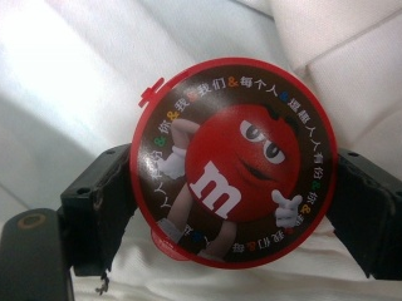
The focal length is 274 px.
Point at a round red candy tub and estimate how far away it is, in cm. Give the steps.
Location: (232, 162)
Opposite edges: (233, 58), (233, 267)
Apparent size = 267 - 58 = 209 px
Real size: about 6.4 cm
Depth = focal length * real size / apparent size = 274 * 6.4 / 209 = 8.4 cm
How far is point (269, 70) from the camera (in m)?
0.083
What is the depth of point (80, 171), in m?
0.147
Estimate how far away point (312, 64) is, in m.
0.119
